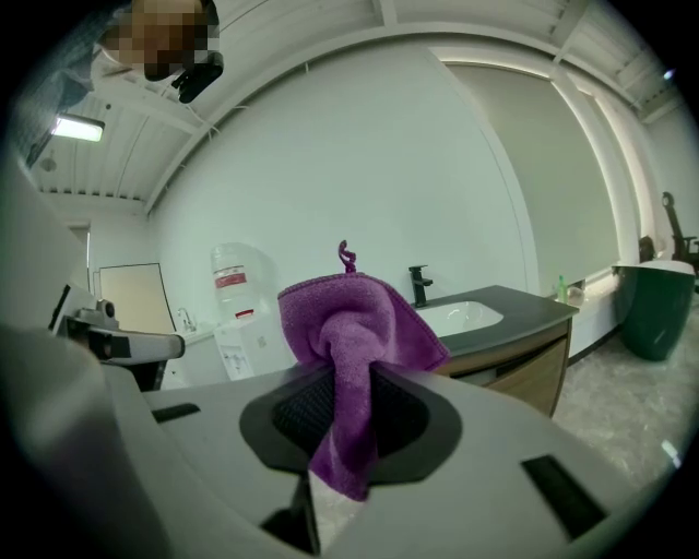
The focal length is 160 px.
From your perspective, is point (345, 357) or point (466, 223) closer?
point (345, 357)

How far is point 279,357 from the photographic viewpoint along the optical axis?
0.956 m

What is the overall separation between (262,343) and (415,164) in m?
1.295

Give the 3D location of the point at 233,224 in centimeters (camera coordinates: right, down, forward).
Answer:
(-89.3, -42.3, 106.8)

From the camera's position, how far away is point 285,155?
0.901 m

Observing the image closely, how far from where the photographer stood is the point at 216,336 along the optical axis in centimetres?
82.3

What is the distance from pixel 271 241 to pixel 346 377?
106.3 cm

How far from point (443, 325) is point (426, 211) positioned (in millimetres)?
540

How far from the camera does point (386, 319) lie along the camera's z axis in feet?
0.334

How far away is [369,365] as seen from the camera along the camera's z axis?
0.093 m

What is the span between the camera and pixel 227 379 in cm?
118.3

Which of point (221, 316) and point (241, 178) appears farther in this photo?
point (241, 178)

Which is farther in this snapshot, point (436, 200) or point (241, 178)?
point (241, 178)

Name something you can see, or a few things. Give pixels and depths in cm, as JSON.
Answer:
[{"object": "cloth", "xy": [350, 328], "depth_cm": 9.9}]

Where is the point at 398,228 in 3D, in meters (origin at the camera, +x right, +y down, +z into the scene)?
(0.233, -0.252, 0.775)

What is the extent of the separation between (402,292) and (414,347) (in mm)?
722

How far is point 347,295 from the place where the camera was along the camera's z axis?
0.104 m

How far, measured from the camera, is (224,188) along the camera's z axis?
1082 mm
